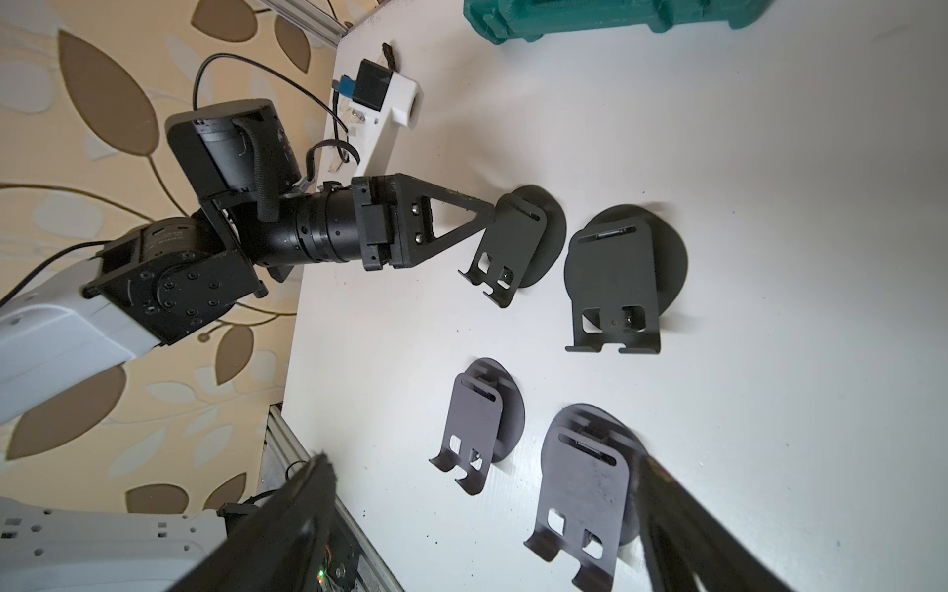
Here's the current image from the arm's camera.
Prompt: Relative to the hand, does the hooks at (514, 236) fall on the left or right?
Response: right

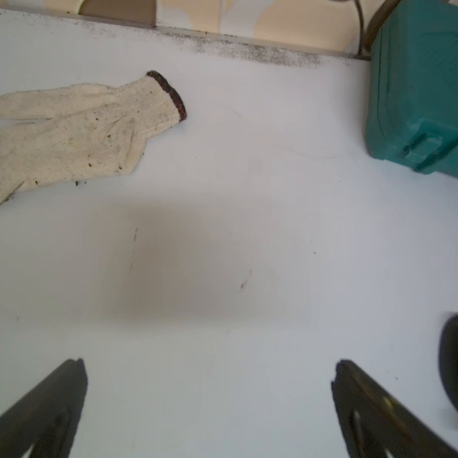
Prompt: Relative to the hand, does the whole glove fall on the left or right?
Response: left

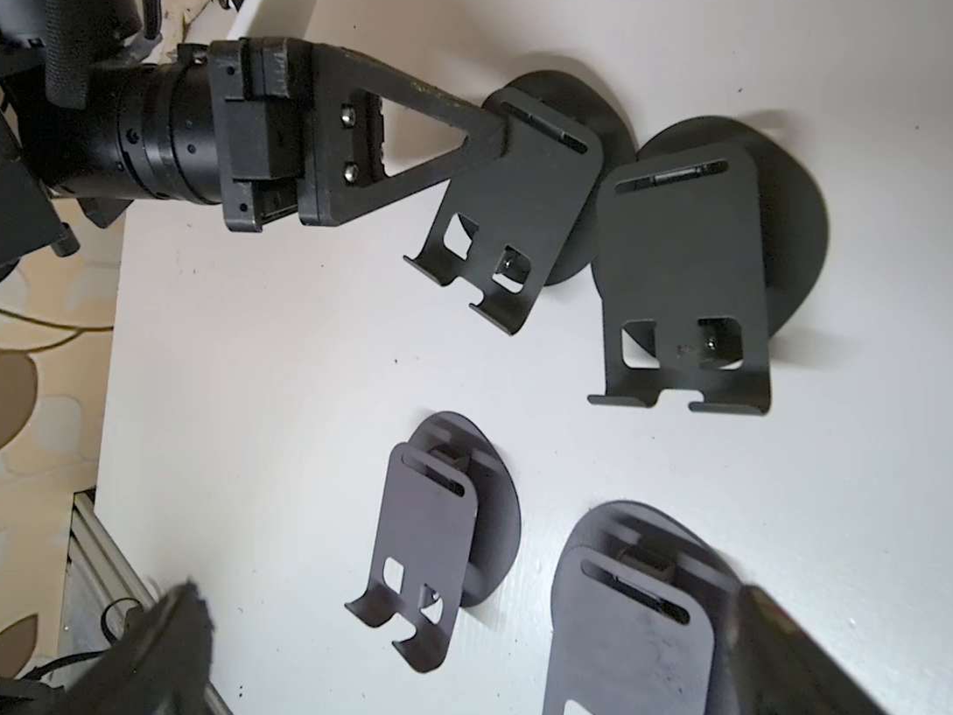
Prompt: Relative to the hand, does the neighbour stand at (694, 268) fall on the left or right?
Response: right

